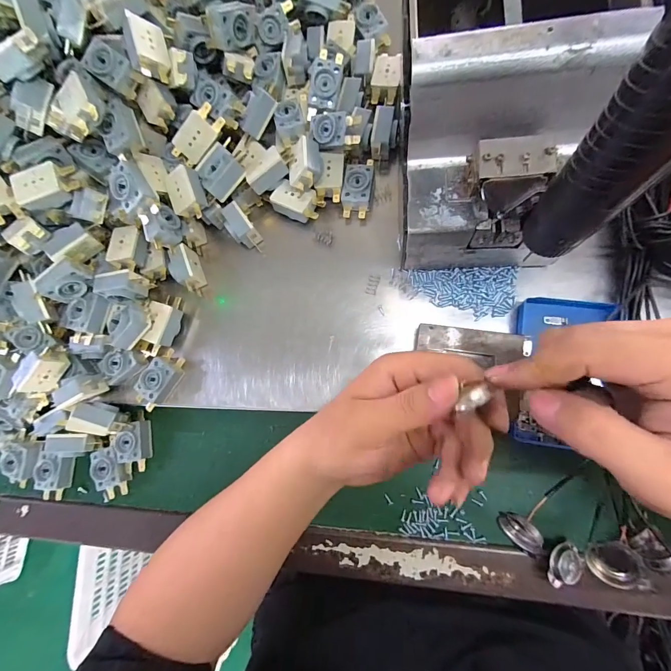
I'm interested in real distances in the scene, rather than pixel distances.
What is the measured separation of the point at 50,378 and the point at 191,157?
0.799 feet

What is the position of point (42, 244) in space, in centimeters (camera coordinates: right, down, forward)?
(-25.4, -7.9, 29.6)

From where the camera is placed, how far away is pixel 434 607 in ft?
0.999

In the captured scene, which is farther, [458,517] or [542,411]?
[458,517]

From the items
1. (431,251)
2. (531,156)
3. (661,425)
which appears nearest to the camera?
(661,425)

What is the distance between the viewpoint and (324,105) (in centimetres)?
31.4

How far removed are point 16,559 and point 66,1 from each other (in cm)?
167.9

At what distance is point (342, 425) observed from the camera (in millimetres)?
194

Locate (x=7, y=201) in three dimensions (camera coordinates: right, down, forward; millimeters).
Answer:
(-281, -115, 292)

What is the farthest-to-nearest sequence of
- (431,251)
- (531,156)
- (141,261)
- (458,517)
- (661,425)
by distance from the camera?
1. (141,261)
2. (458,517)
3. (431,251)
4. (531,156)
5. (661,425)

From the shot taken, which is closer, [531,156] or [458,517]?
[531,156]

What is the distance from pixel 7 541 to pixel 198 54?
1.641 meters

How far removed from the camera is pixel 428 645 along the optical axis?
0.275 m

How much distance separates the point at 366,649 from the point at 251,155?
44.5 cm

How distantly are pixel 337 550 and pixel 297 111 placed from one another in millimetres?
395

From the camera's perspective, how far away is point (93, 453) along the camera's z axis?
339mm

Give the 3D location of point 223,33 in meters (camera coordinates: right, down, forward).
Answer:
(-0.096, -0.258, 0.291)

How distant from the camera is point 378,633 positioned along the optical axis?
288mm

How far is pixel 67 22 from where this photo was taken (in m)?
0.278

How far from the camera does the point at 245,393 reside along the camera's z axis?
1.034ft

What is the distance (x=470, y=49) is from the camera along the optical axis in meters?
0.176

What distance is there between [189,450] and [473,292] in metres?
0.315

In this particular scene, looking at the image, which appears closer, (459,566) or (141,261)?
(459,566)
